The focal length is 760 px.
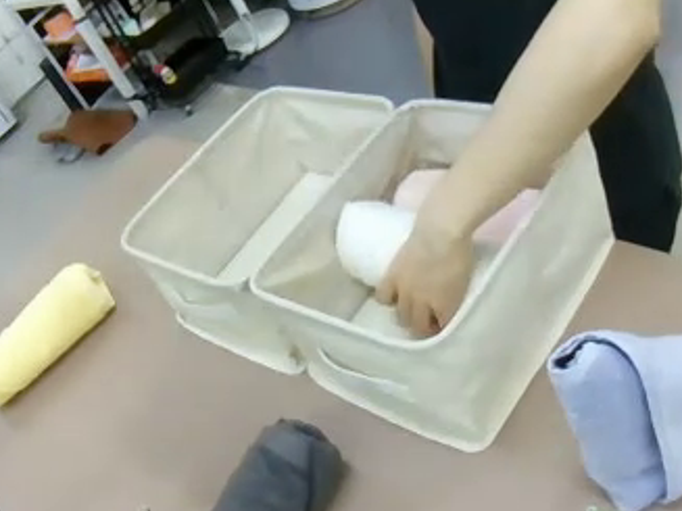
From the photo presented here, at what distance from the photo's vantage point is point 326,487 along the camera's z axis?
625 millimetres

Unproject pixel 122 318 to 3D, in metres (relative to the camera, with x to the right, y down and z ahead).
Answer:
(-0.284, 0.078, 0.952)

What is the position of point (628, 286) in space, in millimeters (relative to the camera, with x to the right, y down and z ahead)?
(273, 26, 684)

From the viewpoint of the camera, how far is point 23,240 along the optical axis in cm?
308.1

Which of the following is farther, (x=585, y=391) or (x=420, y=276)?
(x=420, y=276)

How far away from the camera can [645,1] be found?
560 millimetres

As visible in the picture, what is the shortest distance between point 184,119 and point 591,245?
2.771 m

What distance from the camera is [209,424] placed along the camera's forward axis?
2.517 feet

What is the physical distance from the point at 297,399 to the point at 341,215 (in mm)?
187

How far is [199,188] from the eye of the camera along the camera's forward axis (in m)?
0.884

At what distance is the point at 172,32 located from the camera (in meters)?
3.244

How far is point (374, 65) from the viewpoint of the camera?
9.623ft

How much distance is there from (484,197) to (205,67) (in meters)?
2.925

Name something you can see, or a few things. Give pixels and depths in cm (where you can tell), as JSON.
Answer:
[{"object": "pink towel", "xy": [507, 213]}, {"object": "white roll", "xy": [384, 240], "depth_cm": 68.9}]

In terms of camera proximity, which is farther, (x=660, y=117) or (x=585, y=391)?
(x=660, y=117)

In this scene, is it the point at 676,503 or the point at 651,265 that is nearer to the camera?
the point at 676,503

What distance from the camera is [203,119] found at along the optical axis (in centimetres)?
314.5

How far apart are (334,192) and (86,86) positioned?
3.274 metres
